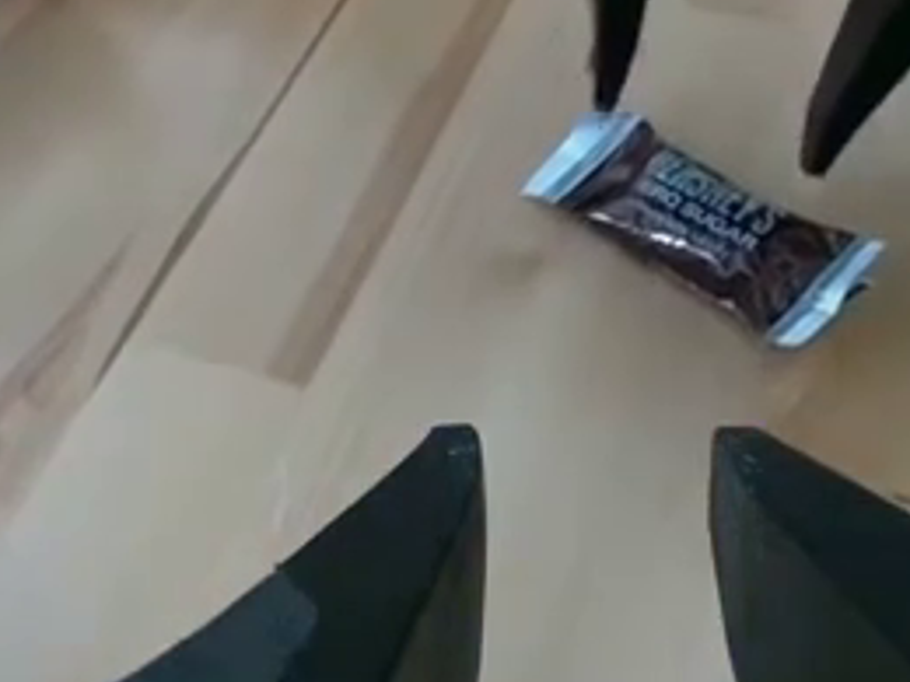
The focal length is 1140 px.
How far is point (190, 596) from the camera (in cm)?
21.1
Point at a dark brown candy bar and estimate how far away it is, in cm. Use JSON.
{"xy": [778, 267], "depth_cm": 23.8}
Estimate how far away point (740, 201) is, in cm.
24.7
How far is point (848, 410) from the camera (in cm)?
22.2
